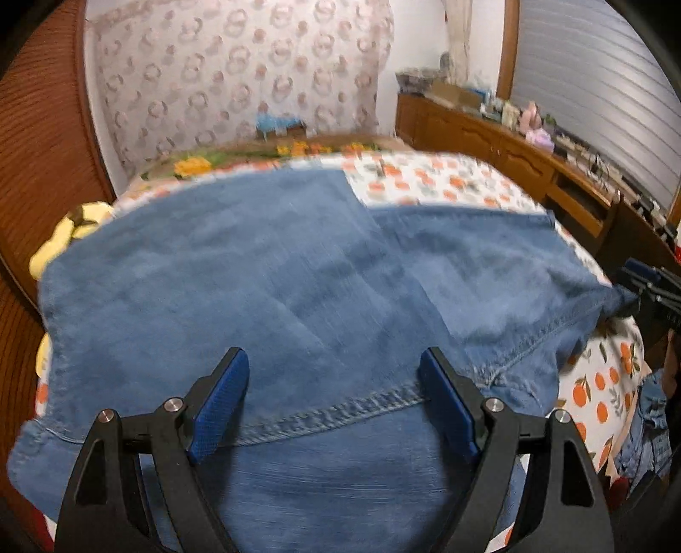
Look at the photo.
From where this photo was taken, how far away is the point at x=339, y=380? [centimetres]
11.3 cm.
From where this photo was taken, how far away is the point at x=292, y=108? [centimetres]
165.1 cm.
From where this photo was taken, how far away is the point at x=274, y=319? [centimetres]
13.0 cm.
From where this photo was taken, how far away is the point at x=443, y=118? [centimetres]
142.0 cm.
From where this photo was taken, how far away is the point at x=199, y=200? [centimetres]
16.8 cm.
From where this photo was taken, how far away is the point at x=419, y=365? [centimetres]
11.6 cm.
